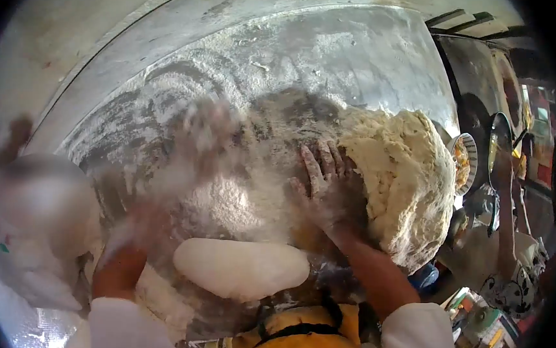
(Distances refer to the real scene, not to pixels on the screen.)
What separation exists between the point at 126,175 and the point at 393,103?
2.049 feet

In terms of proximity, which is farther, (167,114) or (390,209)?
(167,114)

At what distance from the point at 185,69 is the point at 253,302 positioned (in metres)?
0.589

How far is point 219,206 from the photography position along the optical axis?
38.3 cm

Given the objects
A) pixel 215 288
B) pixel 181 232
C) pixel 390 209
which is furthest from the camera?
pixel 181 232

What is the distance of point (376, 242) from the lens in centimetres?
34.6

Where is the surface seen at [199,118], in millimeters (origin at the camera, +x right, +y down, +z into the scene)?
(-136, -99, 321)

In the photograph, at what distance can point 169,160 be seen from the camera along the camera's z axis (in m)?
0.353

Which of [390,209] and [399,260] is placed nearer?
[390,209]

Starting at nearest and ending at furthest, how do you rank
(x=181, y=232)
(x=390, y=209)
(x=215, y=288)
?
(x=390, y=209), (x=215, y=288), (x=181, y=232)

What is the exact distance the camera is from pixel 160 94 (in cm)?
32.6

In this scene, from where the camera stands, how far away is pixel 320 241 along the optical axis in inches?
16.51

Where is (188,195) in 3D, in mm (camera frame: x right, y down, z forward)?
(-184, 44, 376)

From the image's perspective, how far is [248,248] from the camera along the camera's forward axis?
1.296ft

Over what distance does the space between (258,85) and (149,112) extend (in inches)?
9.03

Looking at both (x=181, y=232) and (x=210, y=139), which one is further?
(x=181, y=232)

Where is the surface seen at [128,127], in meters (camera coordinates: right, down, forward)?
(-0.322, -0.107, 0.333)

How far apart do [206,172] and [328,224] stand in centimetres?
24.7

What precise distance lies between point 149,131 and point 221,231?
26.4 centimetres

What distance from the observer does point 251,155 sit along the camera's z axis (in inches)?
14.73

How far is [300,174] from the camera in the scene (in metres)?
0.387

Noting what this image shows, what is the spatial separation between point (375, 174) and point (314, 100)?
178mm

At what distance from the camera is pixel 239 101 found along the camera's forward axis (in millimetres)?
349
